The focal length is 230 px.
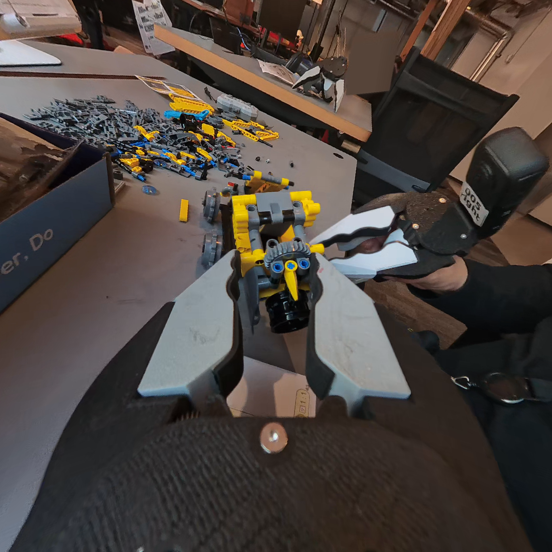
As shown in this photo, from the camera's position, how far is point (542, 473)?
0.16 meters

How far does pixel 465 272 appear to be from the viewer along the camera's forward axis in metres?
0.27

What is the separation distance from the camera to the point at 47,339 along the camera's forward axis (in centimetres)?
14.6

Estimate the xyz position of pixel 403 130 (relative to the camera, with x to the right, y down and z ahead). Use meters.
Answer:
(0.583, -0.664, 1.058)

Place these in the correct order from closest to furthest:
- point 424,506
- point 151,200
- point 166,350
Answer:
point 424,506 < point 166,350 < point 151,200

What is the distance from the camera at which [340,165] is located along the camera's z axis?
0.65 meters

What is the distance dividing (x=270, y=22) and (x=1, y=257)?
5.107 ft

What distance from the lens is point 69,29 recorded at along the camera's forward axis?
1.371 feet

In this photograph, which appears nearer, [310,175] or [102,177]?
[102,177]

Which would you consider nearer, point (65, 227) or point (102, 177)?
point (65, 227)

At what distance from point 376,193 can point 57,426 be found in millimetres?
1440

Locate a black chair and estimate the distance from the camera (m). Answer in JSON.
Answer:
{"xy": [433, 119], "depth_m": 0.984}

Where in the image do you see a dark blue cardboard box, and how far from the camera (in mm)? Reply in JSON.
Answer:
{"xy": [53, 215], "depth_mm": 164}

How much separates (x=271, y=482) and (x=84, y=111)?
497mm

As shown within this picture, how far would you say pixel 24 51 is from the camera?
1.399ft

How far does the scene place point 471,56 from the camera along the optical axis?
16.377ft

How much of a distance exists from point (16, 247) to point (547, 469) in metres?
0.39

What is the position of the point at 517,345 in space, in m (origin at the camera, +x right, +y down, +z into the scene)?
(0.256, 0.074, 0.245)

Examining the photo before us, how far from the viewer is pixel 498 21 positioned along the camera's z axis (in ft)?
15.09

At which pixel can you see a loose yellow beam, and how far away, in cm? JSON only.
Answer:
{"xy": [183, 210], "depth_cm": 26.9}
